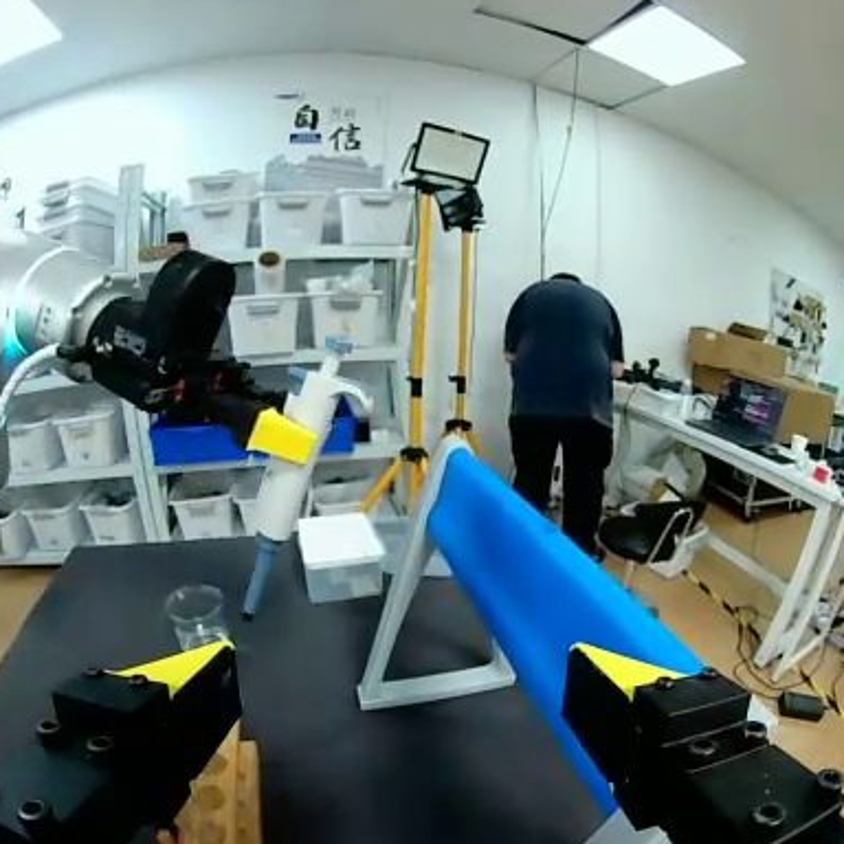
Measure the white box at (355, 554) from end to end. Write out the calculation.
Real size ~ 10.5 cm
Edge pixels: (304, 562), (384, 550)
Size in pixels = sqrt((384 - 304)**2 + (562 - 550)**2) = 81 px
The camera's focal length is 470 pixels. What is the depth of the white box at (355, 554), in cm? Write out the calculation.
Depth = focal length * real size / size in pixels = 470 * 10.5 / 81 = 60.9 cm
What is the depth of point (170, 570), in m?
0.653
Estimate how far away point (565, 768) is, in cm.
34.9
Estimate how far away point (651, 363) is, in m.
2.051
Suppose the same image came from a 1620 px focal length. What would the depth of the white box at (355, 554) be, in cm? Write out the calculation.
Depth = focal length * real size / size in pixels = 1620 * 10.5 / 81 = 210.0 cm
